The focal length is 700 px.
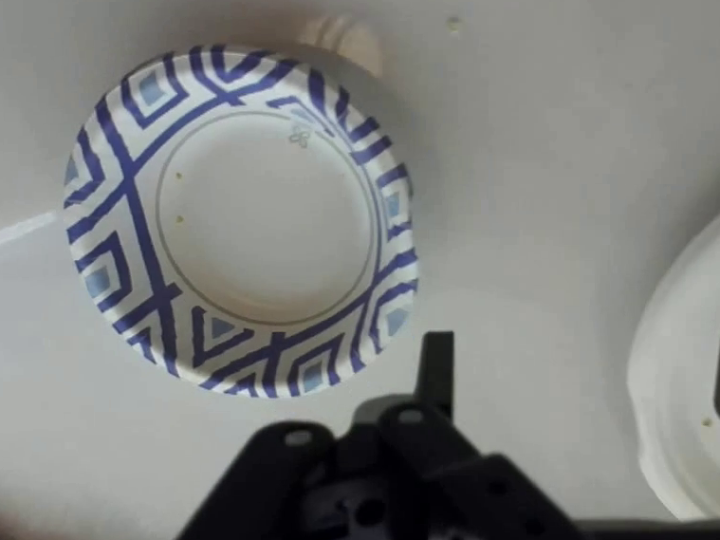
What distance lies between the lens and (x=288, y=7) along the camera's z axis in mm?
296

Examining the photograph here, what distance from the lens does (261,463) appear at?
110mm

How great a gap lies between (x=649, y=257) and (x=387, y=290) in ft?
0.387

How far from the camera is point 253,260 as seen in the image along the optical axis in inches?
13.49

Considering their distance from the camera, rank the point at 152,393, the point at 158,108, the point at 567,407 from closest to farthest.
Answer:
the point at 158,108 → the point at 567,407 → the point at 152,393

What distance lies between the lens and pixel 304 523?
0.355 feet

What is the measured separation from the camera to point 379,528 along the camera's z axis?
11.7 centimetres

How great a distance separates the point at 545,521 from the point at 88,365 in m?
0.342

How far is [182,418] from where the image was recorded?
386 mm

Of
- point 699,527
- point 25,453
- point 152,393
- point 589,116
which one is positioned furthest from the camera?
point 25,453

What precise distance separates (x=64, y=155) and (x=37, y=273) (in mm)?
65

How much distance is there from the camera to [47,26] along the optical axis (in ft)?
1.062

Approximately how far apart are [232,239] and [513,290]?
134 millimetres

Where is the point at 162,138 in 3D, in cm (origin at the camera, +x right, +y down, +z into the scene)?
(-8.3, -5.7, 31.8)

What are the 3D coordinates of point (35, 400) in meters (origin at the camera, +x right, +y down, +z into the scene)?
(-0.171, 0.070, 0.401)

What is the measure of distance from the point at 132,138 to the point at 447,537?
0.262 metres

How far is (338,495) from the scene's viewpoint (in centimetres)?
11.3

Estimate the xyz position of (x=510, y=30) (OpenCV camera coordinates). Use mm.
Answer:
(61, -97, 279)

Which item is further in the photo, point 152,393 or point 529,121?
point 152,393

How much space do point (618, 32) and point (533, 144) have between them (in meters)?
0.055

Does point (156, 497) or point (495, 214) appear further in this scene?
point (156, 497)

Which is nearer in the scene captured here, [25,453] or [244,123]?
[244,123]

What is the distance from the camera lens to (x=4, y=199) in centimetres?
35.9
